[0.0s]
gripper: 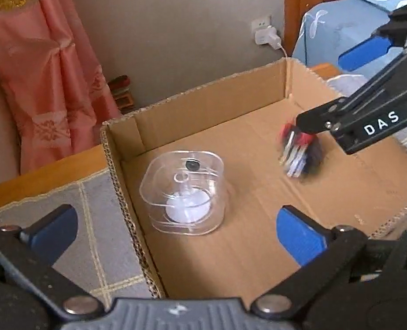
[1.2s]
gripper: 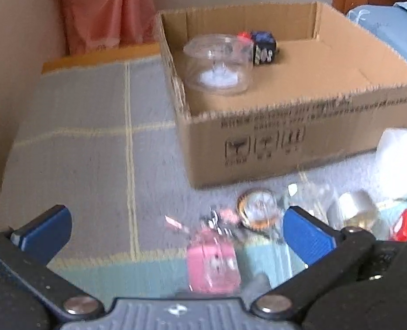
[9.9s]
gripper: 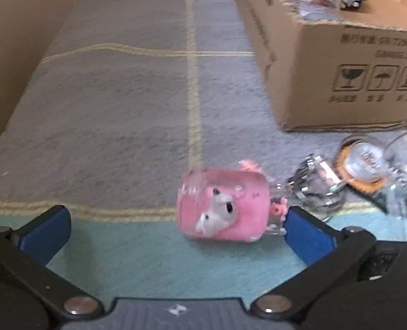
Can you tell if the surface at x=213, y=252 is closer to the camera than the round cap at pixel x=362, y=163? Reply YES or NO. YES
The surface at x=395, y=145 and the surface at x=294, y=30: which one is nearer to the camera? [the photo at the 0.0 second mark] the surface at x=395, y=145
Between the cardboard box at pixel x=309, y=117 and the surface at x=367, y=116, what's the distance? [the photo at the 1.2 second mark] roughly 66 mm
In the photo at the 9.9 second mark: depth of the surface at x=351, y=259 roughly 81 mm
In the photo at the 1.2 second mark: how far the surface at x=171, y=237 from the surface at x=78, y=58 roughly 339 mm
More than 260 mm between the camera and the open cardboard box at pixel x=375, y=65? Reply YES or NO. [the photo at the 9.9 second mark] NO
